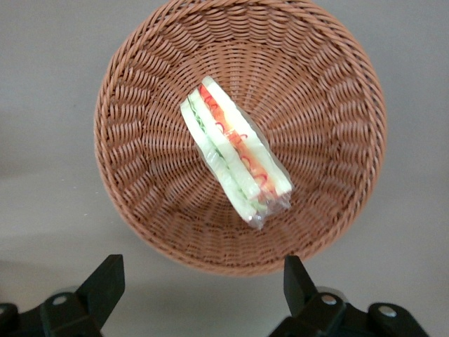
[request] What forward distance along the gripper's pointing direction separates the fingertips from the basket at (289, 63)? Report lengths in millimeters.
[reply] 152
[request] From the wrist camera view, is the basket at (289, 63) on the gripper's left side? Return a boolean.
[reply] false
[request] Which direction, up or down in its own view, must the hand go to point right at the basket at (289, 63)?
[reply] up
